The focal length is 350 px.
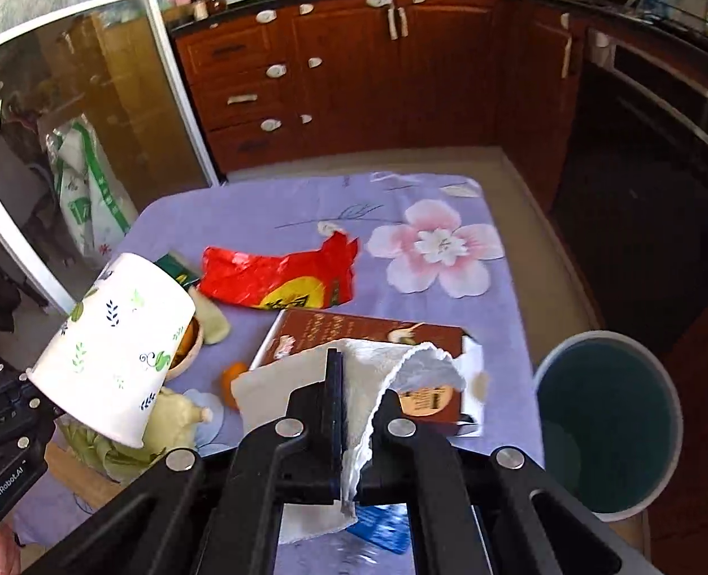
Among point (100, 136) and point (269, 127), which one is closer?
point (100, 136)

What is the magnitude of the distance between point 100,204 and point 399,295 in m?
1.042

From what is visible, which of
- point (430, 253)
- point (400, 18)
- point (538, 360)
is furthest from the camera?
point (400, 18)

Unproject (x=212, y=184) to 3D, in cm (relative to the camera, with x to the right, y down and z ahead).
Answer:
(-63.7, -46.1, 142.0)

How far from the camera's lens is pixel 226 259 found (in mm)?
394

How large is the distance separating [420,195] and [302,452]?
44.9 centimetres

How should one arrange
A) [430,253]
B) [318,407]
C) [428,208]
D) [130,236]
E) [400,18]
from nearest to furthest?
[318,407], [430,253], [428,208], [130,236], [400,18]

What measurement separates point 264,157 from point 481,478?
1.492m

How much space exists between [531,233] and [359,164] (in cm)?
74.2

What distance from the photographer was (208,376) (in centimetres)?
32.5

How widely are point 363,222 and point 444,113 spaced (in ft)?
3.402

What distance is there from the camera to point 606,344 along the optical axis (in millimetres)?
354

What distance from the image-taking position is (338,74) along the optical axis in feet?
3.635

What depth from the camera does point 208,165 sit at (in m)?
1.357

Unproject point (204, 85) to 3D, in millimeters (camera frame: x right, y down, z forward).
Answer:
(-582, -791, 1102)

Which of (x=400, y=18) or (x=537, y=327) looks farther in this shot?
(x=400, y=18)

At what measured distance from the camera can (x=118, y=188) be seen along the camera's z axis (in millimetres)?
950

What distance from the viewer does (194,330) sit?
0.332 metres

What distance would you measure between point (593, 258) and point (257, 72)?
1.279 metres

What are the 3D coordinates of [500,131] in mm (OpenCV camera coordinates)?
(622, -648, 1262)

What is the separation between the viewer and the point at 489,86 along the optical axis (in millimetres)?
1116

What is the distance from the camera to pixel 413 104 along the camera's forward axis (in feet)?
3.944

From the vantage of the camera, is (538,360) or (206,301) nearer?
(206,301)
